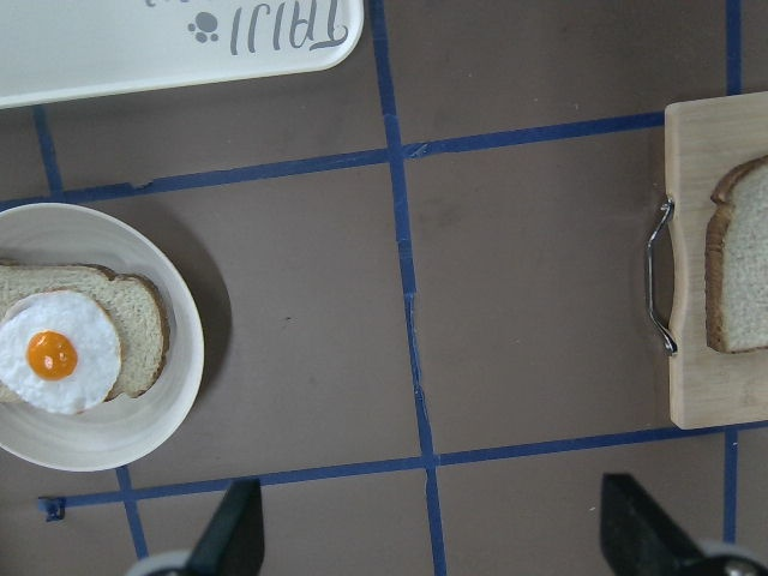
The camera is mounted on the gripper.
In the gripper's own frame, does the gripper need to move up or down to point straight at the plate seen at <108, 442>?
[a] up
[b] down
[b]
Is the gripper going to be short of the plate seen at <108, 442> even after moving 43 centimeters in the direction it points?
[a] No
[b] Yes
[a]
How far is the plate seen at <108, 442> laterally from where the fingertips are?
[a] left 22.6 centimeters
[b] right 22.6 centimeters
[a]
